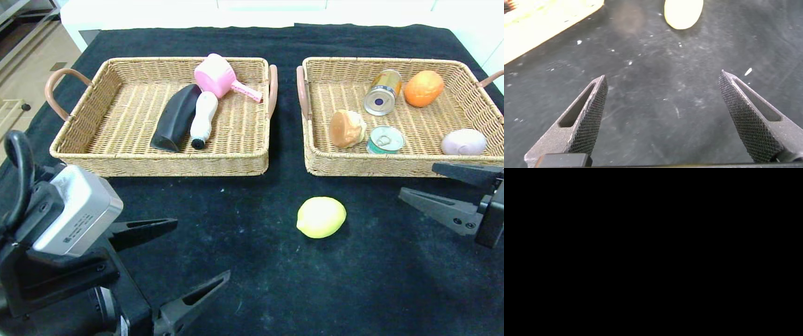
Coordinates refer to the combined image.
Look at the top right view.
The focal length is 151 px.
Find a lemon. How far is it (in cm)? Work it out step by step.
Pixel: (683, 13)
Endpoints: (664, 14), (700, 14)
Size in the image = 700 - 664 = 36 px
True size ≈ 6.7 cm
Depth = focal length * true size / size in the image = 151 * 6.7 / 36 = 28.1 cm
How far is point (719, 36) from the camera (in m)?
0.307
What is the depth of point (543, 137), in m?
0.071
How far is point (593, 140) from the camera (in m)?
0.092
